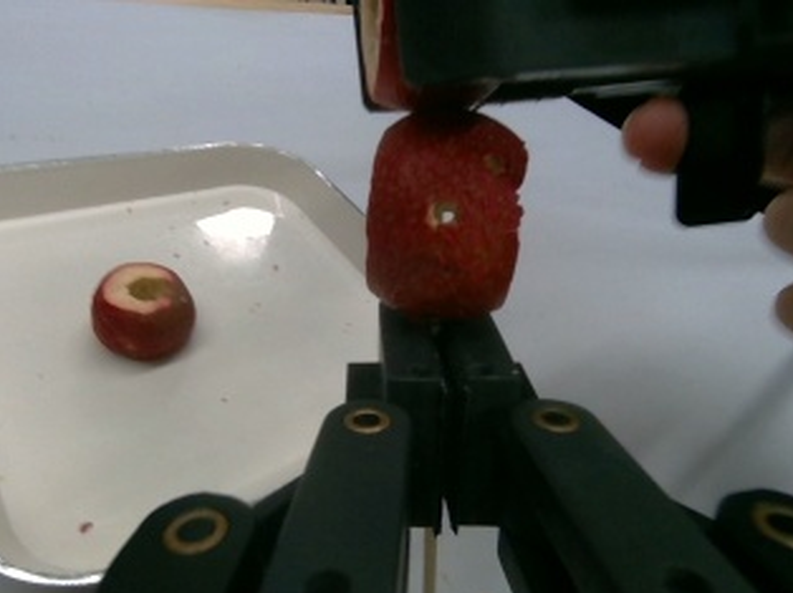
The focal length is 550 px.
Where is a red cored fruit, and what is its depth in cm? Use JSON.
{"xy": [142, 311], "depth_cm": 15.4}
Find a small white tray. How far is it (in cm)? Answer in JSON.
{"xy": [77, 435], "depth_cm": 14.1}
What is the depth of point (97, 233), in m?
0.199
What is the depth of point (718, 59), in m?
0.069
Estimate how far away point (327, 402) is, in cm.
17.0
